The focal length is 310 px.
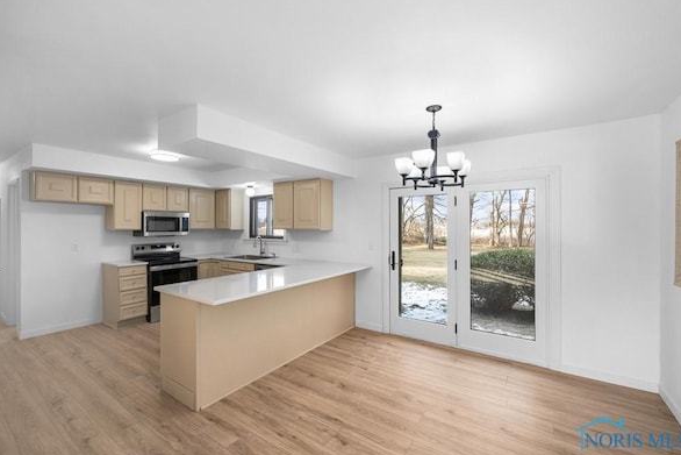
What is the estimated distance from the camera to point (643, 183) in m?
2.83

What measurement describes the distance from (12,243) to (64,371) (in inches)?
107

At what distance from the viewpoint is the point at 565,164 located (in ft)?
10.3

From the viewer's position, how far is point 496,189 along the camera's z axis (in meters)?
3.51

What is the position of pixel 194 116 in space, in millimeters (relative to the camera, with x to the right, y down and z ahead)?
(-1159, -875, 2412)

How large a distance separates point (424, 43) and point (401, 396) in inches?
103

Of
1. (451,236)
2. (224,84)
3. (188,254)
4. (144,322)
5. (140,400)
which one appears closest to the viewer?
(224,84)

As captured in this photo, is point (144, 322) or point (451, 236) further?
point (144, 322)

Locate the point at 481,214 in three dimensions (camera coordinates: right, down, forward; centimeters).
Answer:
(161, -15, 360)

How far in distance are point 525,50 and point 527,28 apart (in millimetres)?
225

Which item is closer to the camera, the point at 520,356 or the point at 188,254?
the point at 520,356

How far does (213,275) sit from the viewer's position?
215 inches

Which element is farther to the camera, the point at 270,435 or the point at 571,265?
the point at 571,265

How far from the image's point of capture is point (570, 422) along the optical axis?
2.37 m

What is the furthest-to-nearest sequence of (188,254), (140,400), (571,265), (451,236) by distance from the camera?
1. (188,254)
2. (451,236)
3. (571,265)
4. (140,400)

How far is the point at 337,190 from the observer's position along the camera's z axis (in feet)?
15.2

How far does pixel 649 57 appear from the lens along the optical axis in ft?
6.07

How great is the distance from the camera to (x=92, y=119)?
2751mm

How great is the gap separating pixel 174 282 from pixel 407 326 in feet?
12.1

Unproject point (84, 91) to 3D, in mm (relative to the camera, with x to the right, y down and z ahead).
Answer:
(-1869, -990, 2189)

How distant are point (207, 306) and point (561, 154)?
3.64 metres

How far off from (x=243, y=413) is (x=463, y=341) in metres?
2.57

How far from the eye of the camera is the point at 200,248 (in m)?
6.11
